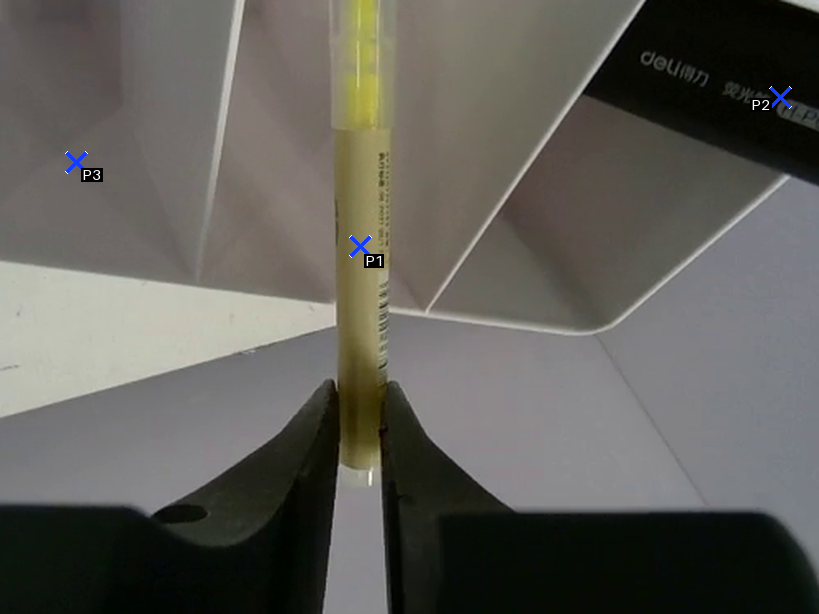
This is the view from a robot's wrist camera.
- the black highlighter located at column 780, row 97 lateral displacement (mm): 73 right
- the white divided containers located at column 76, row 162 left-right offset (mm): 66 left
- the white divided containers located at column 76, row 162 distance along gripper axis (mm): 39
